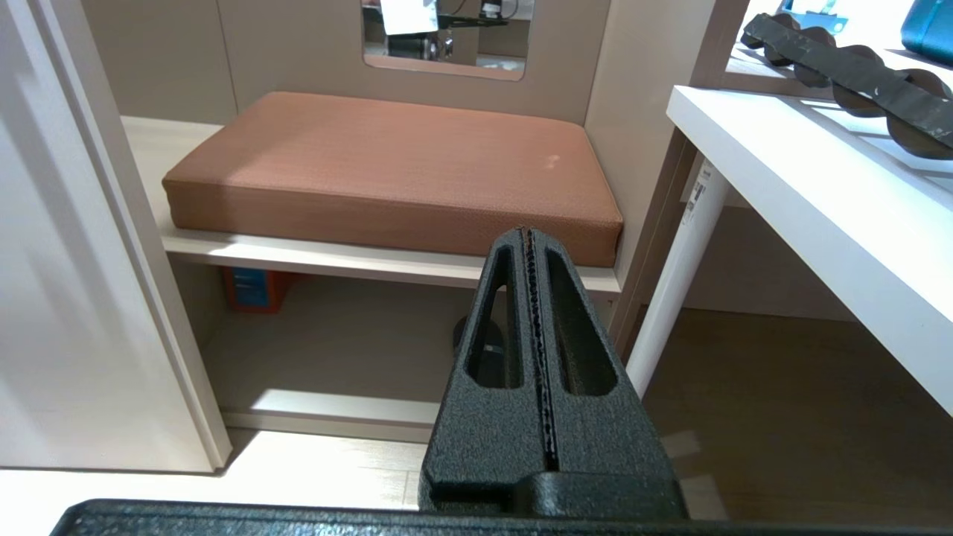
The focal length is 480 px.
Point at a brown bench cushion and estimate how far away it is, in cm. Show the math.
Pixel: (402, 176)
Edge pixels: (188, 155), (611, 195)
Size in pixels = sqrt((611 - 188)^2 + (195 - 155)^2) = 425 px
Physical size: about 67.4 cm
Depth = focal length * physical size / size in pixels = 480 * 67.4 / 425 = 76.1 cm
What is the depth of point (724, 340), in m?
1.25
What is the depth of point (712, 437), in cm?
104.8
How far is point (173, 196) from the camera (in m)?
0.71
